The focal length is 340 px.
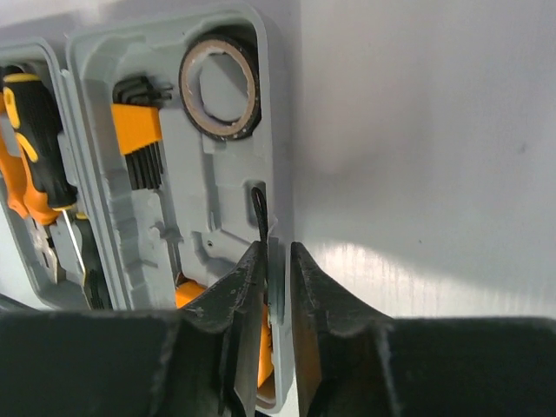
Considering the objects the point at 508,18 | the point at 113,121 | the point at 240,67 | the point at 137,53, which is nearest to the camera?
the point at 508,18

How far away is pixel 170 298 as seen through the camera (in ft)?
0.701

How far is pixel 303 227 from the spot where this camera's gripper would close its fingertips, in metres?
0.021

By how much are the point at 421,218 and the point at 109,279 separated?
0.187 metres

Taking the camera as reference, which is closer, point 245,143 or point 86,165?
point 245,143

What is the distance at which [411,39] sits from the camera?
118 mm

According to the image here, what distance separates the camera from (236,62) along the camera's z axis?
0.134 metres

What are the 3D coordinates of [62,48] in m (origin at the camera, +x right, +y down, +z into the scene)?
(-0.122, -0.090, 0.188)

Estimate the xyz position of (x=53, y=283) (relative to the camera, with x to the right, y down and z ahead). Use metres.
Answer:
(-0.194, 0.064, 0.287)

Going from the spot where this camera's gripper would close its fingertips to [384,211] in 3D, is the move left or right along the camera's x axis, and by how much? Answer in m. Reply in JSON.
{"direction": "right", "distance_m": 0.046}

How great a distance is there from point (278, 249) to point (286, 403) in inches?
5.10

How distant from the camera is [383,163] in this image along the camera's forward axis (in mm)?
137

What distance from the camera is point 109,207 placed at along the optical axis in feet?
0.644

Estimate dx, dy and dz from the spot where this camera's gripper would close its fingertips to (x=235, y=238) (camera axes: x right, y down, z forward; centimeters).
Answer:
(-2.1, -0.1, 2.5)

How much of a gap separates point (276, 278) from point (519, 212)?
94mm

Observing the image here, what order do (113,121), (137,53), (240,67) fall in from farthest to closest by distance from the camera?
1. (113,121)
2. (137,53)
3. (240,67)

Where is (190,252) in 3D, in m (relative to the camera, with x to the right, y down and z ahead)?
(-0.049, 0.024, 0.185)

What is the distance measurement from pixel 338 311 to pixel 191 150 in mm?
112

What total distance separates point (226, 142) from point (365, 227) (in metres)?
0.073

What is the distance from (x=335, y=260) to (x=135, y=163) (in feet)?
0.389

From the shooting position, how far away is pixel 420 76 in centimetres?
12.0

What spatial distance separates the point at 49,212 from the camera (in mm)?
234

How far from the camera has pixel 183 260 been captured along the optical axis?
0.627 ft

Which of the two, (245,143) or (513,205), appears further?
(245,143)

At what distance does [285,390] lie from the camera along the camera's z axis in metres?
0.176

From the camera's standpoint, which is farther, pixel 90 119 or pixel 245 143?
pixel 90 119

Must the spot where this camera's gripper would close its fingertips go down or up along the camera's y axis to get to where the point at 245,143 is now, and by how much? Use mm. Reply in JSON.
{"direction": "up", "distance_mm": 45}
